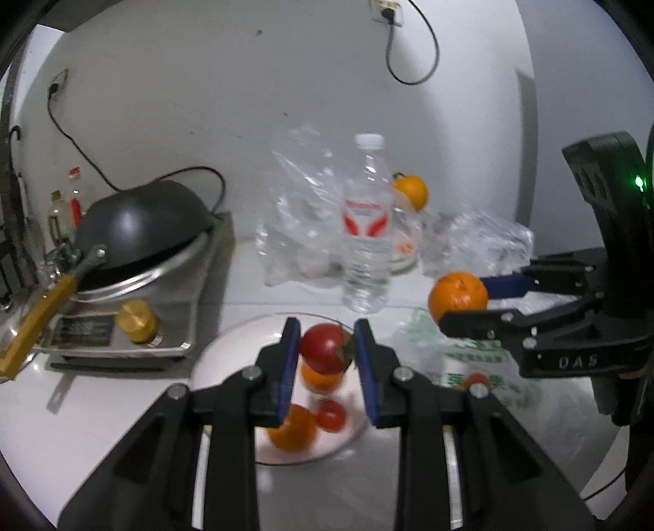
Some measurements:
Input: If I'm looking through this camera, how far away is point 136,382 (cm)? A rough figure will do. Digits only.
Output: 21
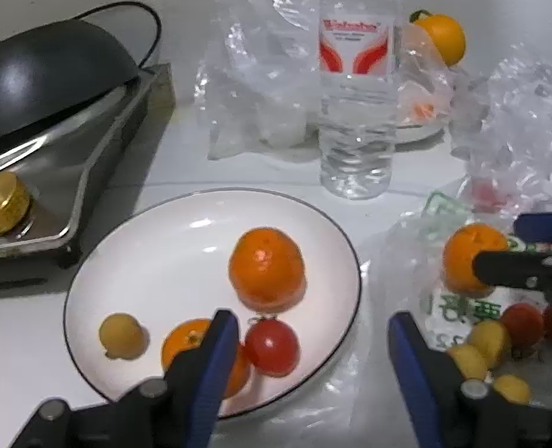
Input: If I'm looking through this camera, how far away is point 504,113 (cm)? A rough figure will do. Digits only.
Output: 23
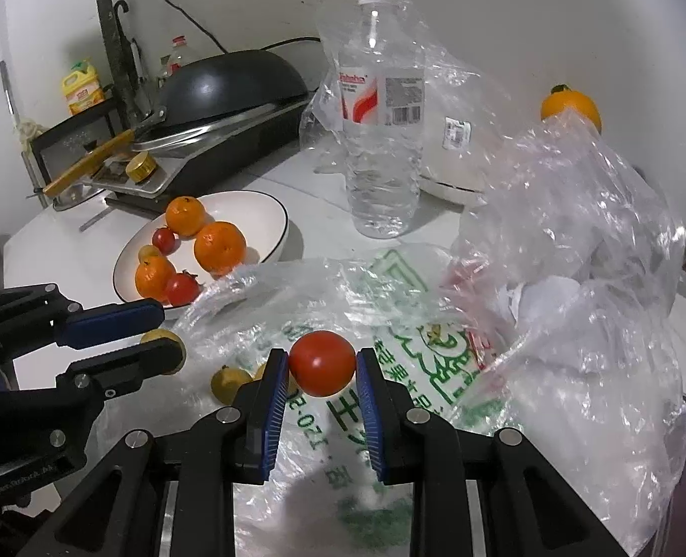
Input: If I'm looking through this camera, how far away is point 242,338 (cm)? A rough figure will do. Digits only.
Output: 20
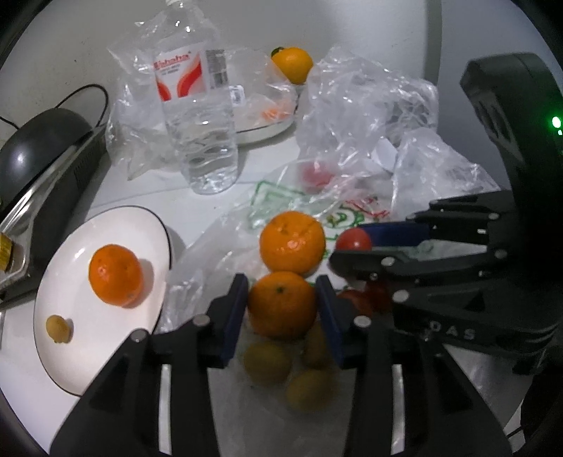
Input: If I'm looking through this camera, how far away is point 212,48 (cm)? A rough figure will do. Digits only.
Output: 13
